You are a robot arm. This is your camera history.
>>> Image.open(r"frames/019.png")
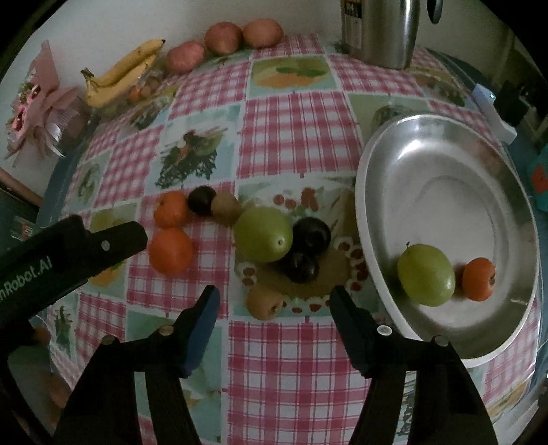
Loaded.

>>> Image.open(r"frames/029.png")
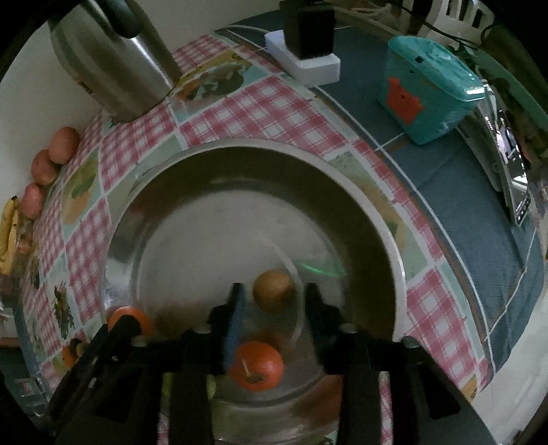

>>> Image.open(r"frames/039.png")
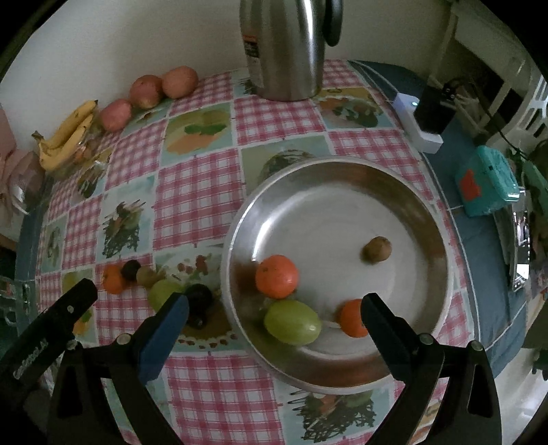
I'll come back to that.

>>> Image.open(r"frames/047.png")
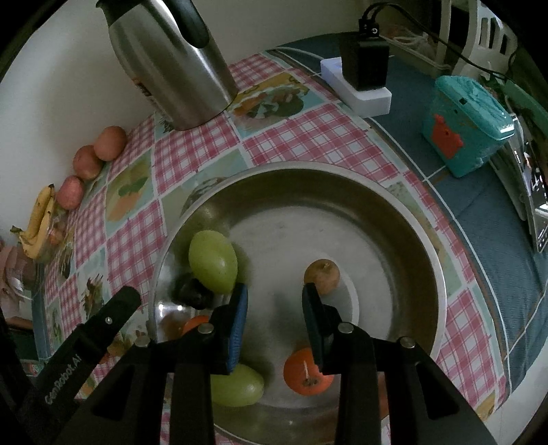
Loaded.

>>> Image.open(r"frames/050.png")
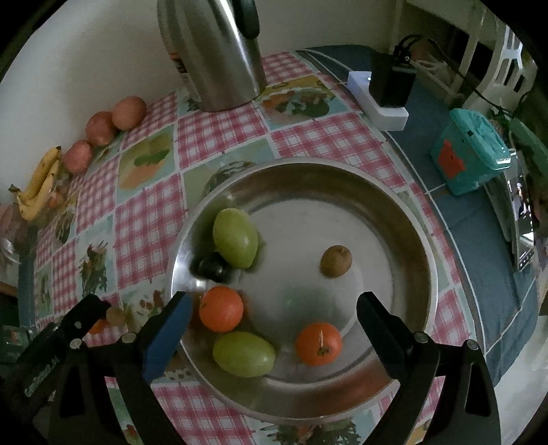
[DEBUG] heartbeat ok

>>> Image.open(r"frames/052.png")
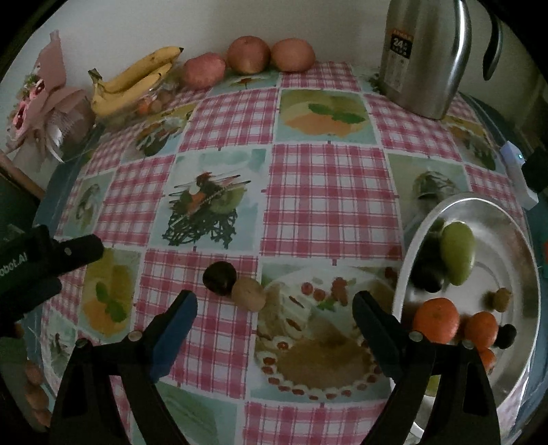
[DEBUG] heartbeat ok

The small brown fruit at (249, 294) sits 0.143 meters from the camera.
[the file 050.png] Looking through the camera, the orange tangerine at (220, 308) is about 0.153 meters away.
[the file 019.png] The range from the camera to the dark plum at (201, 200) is 0.170 meters.
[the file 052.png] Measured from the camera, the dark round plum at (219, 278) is 0.151 meters away.
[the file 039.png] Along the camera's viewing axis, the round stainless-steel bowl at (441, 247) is 0.168 meters out.
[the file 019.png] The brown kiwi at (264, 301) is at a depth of 0.134 meters.
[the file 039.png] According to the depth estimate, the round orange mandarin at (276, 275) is 0.174 meters from the camera.
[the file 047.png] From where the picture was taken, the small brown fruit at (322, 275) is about 0.137 meters away.
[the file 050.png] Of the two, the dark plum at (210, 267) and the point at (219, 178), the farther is the point at (219, 178).
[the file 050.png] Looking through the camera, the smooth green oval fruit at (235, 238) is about 0.169 meters away.
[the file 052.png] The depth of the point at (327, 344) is 0.141 meters.
